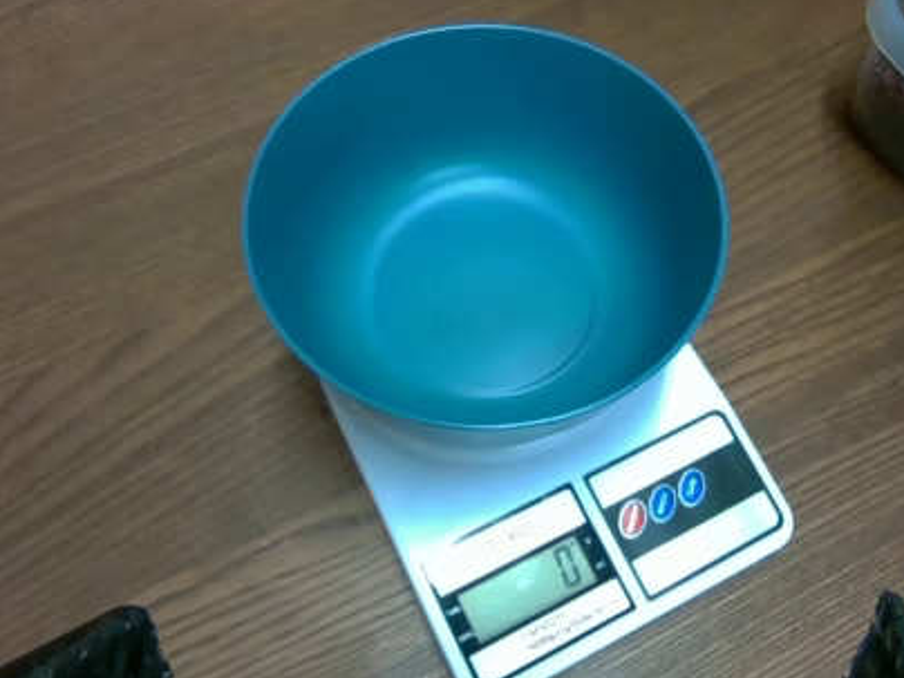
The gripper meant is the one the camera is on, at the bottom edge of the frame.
Tell the distance of the fingers tips to the empty round blue bowl at column 482, row 256. Answer in cm. Number only.
=> 23.8
If the end effector travels 40 cm straight along where it's pointed, does it stop short of the flat white square scale at column 699, row 493?
=> nope
L/R offset to the flat white square scale at column 699, row 493 from the tips in cm? Number only. Positive means right.
=> +7.4
